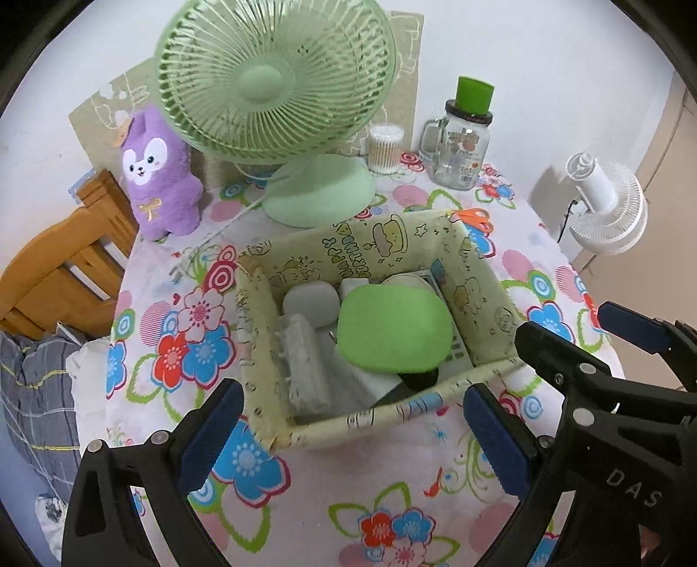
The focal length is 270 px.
Distance (the pale yellow cartoon-print box at (392, 238), the green desk fan at (279, 87)) (cm) ... 16.4
required jaw opening for the green rounded case (cm) ... 9.3
depth to the purple plush (cm) ... 26.8
the green desk fan distance to camera (cm) ... 14.8
camera-to-green rounded case distance (cm) ... 20.5
